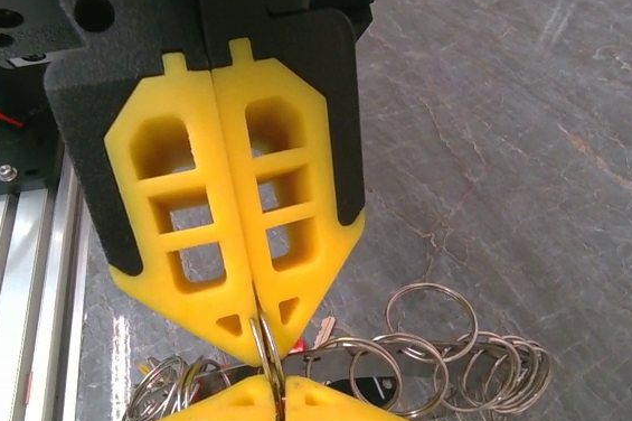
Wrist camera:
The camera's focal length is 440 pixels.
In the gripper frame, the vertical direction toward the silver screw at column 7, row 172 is down.
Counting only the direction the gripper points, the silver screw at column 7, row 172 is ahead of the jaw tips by 25.4 centimeters.
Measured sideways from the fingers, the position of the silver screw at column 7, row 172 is 21.4 centimeters to the left.
